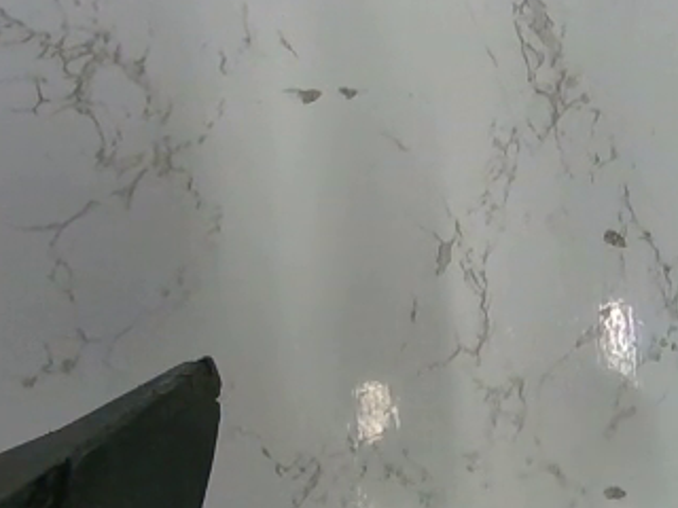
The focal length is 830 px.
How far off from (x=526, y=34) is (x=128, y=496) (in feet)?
0.765

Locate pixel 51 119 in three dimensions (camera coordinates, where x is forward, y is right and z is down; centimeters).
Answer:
(24.0, -7.7, -3.6)

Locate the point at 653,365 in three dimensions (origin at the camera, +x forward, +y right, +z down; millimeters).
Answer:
(304, 120, 43)

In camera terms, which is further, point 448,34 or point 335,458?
point 448,34

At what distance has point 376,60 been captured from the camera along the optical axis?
0.901 feet

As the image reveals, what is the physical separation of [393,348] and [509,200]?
68 mm

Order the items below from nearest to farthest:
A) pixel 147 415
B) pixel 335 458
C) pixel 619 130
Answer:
1. pixel 147 415
2. pixel 335 458
3. pixel 619 130

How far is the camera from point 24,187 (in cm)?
23.6

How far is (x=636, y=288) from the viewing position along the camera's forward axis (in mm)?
304

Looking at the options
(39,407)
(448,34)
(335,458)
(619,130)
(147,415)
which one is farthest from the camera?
(619,130)

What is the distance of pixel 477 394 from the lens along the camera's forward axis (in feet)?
0.908

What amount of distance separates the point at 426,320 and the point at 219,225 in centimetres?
7.3

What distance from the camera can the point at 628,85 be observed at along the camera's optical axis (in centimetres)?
31.1

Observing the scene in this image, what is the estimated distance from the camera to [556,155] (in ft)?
0.972

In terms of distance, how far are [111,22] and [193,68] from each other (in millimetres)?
25

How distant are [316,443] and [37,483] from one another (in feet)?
0.549

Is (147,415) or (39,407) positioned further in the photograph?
(39,407)

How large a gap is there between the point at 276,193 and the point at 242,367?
0.175ft

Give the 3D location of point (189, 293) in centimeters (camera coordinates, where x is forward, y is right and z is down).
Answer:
(24.8, -4.2, 1.1)

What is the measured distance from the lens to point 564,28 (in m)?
0.302

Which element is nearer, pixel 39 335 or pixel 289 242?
pixel 39 335

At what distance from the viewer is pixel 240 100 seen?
258 mm

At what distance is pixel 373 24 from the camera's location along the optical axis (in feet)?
0.904
